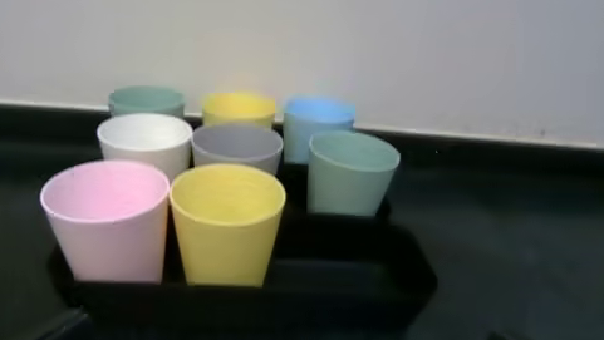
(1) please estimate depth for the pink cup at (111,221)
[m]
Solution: roughly 0.224 m
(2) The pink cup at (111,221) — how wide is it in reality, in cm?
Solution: roughly 6.5 cm
